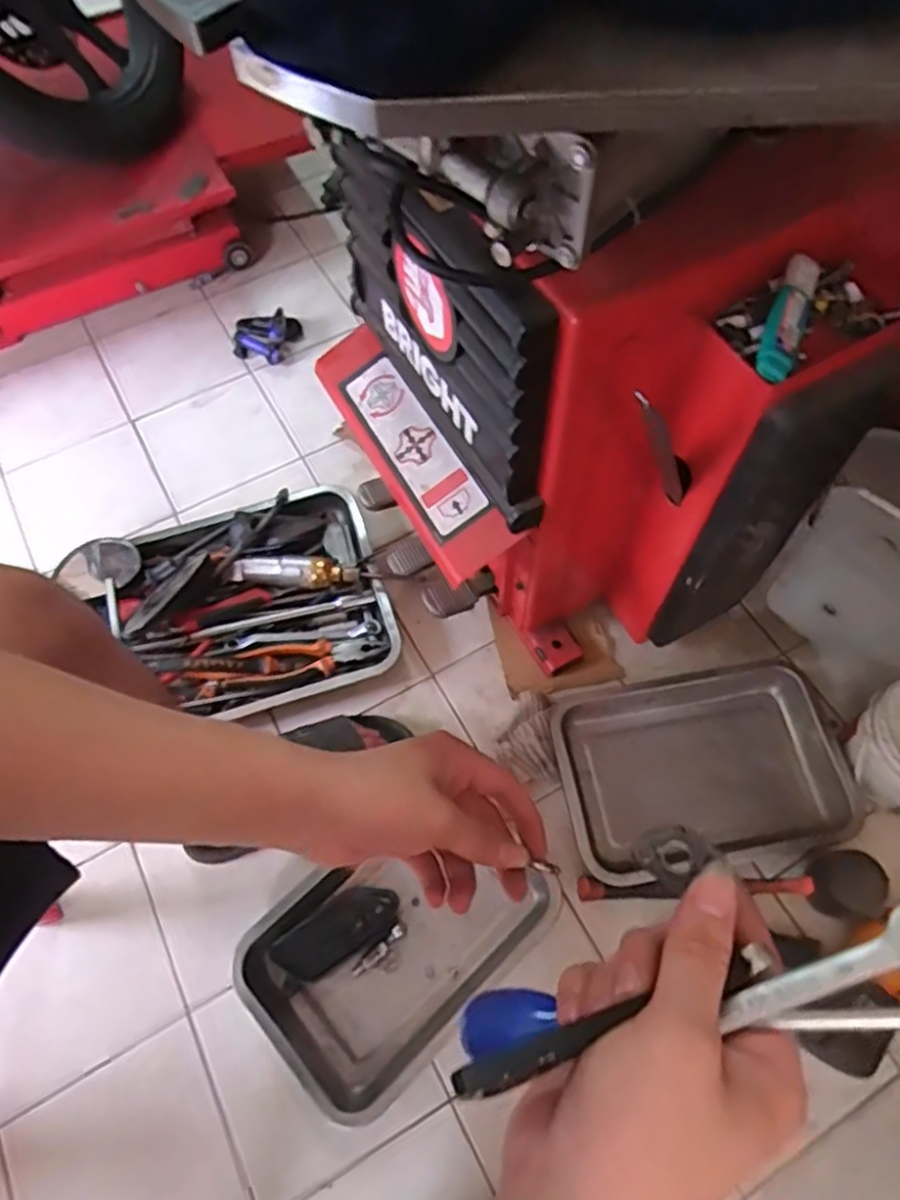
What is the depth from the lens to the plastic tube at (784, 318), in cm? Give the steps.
Opposite edges: (803, 253), (769, 383)
Actual size across the line of sight ≈ 9.3 cm
Size in the image = sqrt((803 - 769)^2 + (383 - 253)^2) = 134 px
Focal length ≈ 730 px
Depth = focal length * actual size / size in the image = 730 * 9.3 / 134 = 50.7 cm
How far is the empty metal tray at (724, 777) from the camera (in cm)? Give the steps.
Opposite edges: (567, 805), (836, 737)
Actual size across the line of sight ≈ 32.1 cm
Size in the image = sqrt((836 - 567)^2 + (805 - 737)^2) = 277 px
Depth = focal length * actual size / size in the image = 730 * 32.1 / 277 = 84.6 cm
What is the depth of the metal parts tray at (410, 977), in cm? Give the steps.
Opposite edges: (546, 873), (325, 1115)
Actual size across the line of sight ≈ 34.1 cm
Size in the image = sqrt((546 - 325)^2 + (1115 - 873)^2) = 328 px
Depth = focal length * actual size / size in the image = 730 * 34.1 / 328 = 75.9 cm
